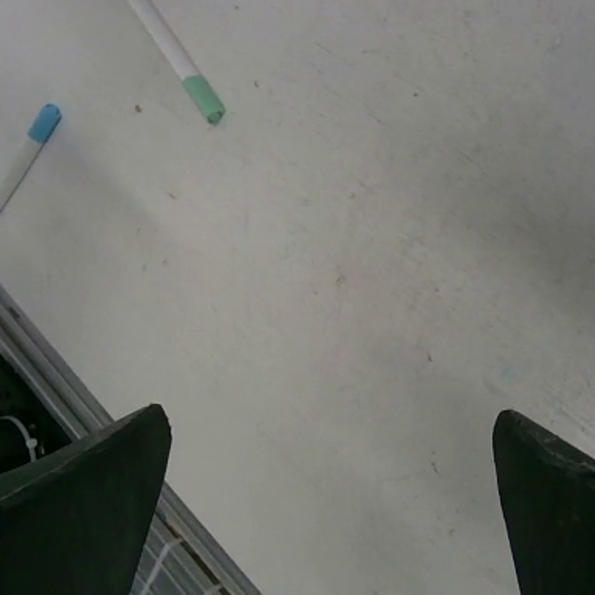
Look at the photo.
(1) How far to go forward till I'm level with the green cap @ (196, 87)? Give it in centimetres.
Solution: 27.5 cm
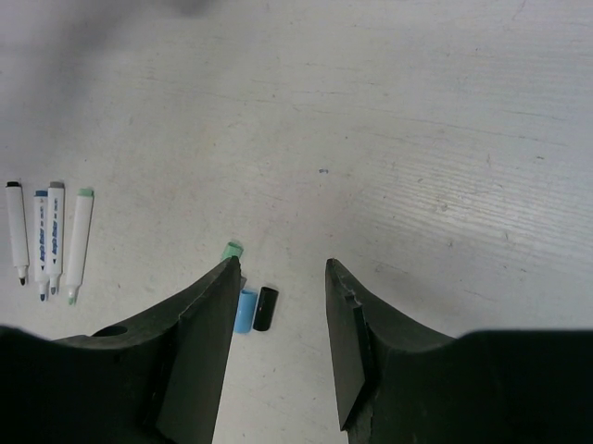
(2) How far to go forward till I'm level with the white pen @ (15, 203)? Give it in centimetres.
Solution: 18.3 cm
